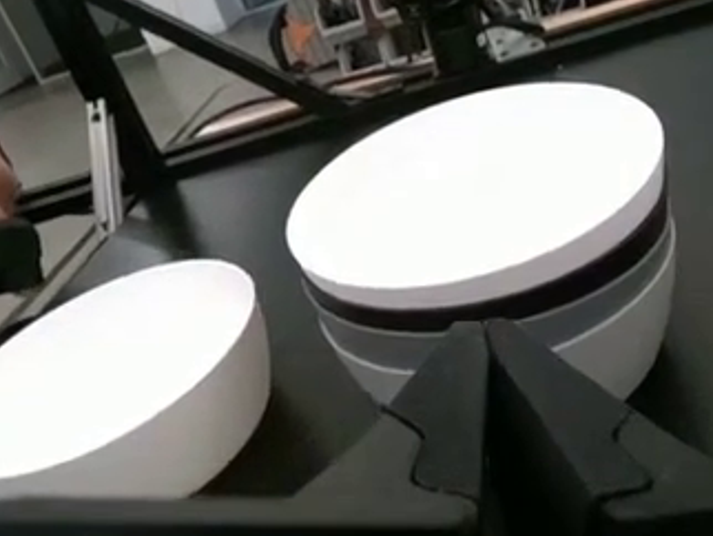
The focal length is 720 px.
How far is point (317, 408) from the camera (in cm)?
35.3
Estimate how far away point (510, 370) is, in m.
0.09
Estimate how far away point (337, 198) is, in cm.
29.9
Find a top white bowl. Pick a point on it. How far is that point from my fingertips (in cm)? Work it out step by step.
Where the fingertips would meet: pixel (480, 351), depth ≈ 10.9 cm
Top white bowl: pixel (492, 191), depth ≈ 27.1 cm
Forward = object depth - fingertip depth = 27.1 - 10.9 = 16.2 cm
Right of the fingertips ≈ 2.0 cm
Down from the fingertips ≈ -3.3 cm
Total distance = √(forward² + right² + down²) = √(16.2² + 2.0² + (-3.3)²) = 16.7 cm
